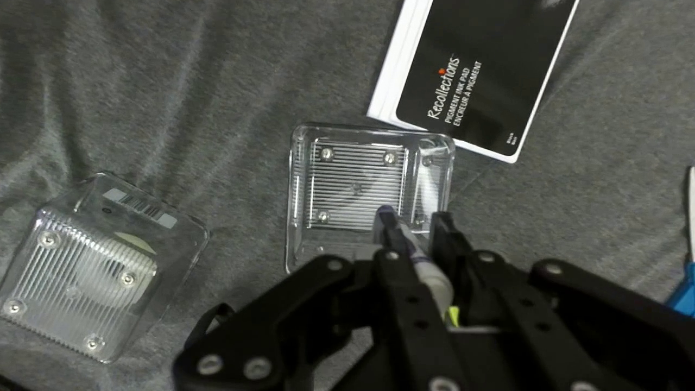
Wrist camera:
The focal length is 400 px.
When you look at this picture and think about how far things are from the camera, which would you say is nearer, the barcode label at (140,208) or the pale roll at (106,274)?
pale roll
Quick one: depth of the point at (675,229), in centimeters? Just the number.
35.2
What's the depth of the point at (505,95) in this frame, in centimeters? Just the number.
29.9
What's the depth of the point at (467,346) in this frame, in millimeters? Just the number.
91
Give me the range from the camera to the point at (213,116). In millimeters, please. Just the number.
306
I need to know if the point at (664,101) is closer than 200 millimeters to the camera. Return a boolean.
False
